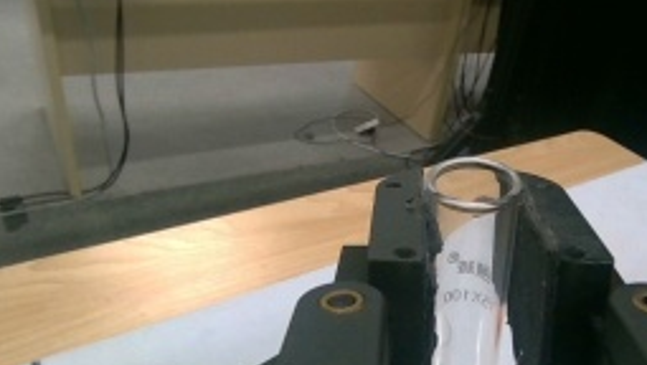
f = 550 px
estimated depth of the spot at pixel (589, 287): 0.07 meters
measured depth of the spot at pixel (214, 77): 2.34 meters
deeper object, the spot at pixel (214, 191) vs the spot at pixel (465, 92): the spot at pixel (465, 92)
